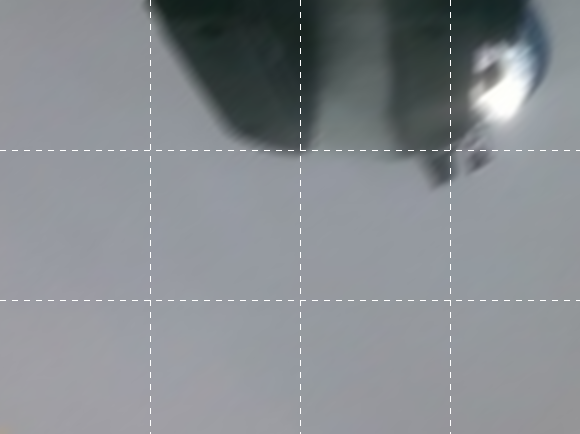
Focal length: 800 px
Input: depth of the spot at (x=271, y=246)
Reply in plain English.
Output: I'd estimate 25.1 cm.
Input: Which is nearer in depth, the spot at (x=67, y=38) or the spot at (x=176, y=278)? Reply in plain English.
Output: Looks like the spot at (x=67, y=38).
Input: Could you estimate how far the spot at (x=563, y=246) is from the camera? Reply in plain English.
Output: Maybe 24.1 cm.
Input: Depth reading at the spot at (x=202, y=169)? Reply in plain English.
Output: 23.6 cm.
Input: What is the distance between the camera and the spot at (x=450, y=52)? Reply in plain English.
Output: I'd estimate 8.0 cm.
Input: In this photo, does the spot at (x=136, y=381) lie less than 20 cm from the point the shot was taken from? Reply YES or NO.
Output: NO
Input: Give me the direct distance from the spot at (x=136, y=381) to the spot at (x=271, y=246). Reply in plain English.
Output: Somewhere around 7.8 cm.
